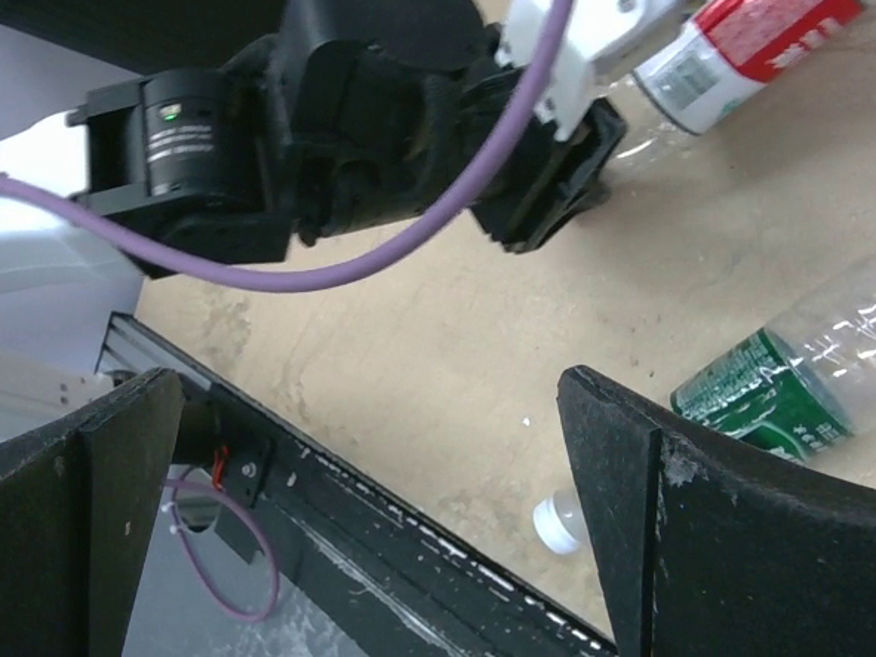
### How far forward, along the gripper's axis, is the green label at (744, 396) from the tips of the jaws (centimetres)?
That'd be 7.0 cm.

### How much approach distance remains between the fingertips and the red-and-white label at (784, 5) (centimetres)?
20.1 cm along the approach axis.

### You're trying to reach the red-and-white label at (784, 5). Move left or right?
Pretty sure it's right.

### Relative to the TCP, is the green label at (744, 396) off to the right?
yes

